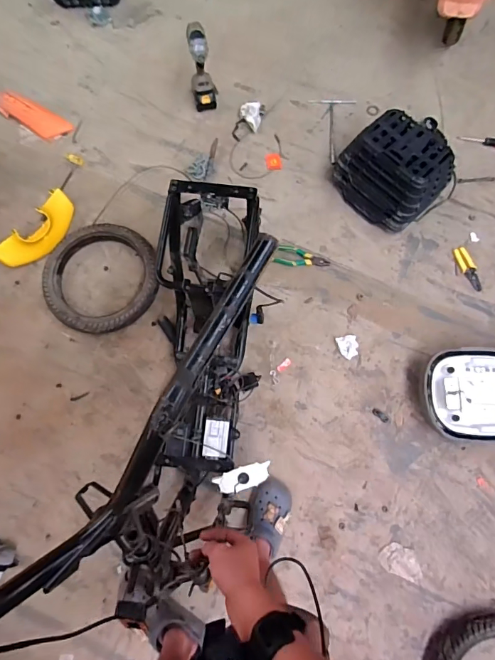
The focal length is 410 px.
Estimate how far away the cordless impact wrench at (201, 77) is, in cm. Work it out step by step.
Opposite edges: (190, 22), (209, 110)
Physical size parallel to the image plane ~ 31.6 cm
Size in the image = sqrt((209 - 190)**2 + (110 - 22)**2) = 90 px
Distance from the camera = focal length * physical size / size in the image = 410 * 31.6 / 90 = 144.0 cm
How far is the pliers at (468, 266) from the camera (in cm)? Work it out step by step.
Opposite edges: (456, 248), (480, 291)
Physical size parallel to the image plane ~ 16.8 cm
Size in the image = sqrt((480 - 456)**2 + (291 - 248)**2) = 49 px
Distance from the camera = focal length * physical size / size in the image = 410 * 16.8 / 49 = 140.6 cm
